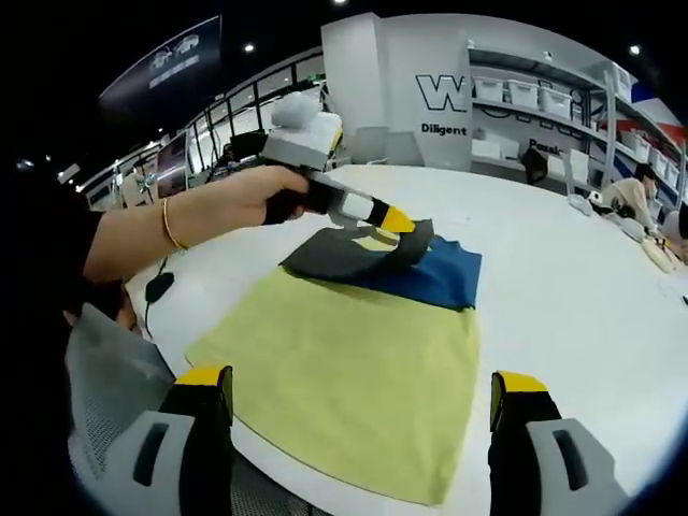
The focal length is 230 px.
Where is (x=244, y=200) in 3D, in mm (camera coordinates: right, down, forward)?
(-102, -62, 181)

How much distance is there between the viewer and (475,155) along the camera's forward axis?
1.620 meters

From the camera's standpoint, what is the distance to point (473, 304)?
27.4 cm

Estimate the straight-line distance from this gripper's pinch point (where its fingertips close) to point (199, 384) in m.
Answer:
0.098

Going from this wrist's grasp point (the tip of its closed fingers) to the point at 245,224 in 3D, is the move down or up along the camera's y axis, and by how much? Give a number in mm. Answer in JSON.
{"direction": "up", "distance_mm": 99}

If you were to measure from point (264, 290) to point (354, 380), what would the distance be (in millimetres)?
220

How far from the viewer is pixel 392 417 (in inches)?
7.16

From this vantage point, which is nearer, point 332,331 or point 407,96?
point 332,331

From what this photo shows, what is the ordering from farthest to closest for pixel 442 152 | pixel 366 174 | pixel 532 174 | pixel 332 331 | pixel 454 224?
pixel 442 152 → pixel 532 174 → pixel 366 174 → pixel 454 224 → pixel 332 331

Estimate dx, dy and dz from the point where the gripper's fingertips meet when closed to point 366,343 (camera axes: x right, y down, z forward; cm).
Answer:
(0.0, 3.3, 13.2)

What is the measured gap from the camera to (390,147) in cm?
191.6

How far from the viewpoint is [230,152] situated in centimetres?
227.0

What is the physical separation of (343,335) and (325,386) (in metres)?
0.071

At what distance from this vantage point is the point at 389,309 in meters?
0.301

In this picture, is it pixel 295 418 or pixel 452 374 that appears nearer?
pixel 295 418

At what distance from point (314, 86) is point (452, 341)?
3.981 meters

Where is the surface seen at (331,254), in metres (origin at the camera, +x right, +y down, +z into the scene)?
(-0.047, -0.028, 0.416)

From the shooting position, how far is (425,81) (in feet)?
5.938

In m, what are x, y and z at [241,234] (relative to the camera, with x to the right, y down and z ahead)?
(-0.321, -0.095, 0.567)

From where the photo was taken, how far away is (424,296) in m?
0.308

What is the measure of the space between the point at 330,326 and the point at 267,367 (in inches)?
3.85

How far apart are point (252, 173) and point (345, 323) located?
209 millimetres

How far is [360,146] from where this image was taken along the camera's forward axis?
2.092 meters

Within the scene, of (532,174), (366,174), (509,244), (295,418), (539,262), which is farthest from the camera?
(532,174)

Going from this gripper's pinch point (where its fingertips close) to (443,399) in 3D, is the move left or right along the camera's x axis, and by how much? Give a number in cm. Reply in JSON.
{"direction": "right", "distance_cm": 7.5}

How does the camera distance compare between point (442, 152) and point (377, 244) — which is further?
point (442, 152)

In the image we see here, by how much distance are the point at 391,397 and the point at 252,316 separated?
0.755ft
